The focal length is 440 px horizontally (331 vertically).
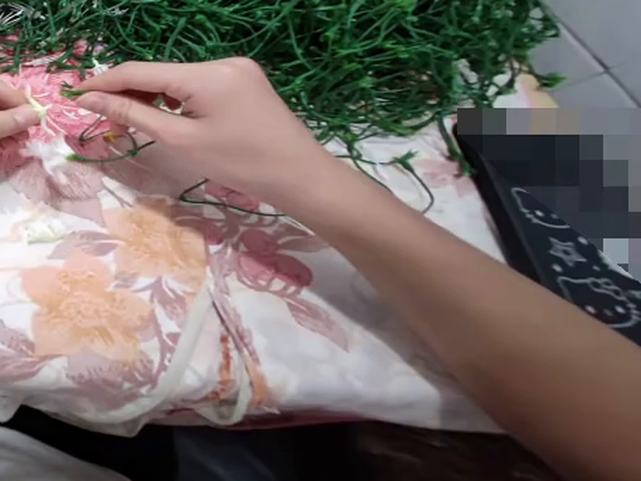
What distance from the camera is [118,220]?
257 mm

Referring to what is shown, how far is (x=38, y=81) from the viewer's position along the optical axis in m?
0.257

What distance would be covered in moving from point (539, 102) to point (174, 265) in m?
0.325

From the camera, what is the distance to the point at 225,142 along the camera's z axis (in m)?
0.204

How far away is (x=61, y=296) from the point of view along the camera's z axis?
0.747 ft

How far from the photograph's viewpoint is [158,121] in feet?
0.675

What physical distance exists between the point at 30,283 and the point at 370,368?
6.84 inches

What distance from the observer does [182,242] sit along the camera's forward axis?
27.2 cm

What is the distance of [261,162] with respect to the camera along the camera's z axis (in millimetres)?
212

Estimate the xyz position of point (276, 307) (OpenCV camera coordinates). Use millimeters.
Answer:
(-17, 48, 291)

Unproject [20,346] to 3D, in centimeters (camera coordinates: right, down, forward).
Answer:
(-12.1, 7.9, 21.0)

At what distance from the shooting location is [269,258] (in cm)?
29.9

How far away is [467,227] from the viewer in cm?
38.3

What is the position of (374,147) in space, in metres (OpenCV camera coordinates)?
(0.039, -0.077, 0.366)
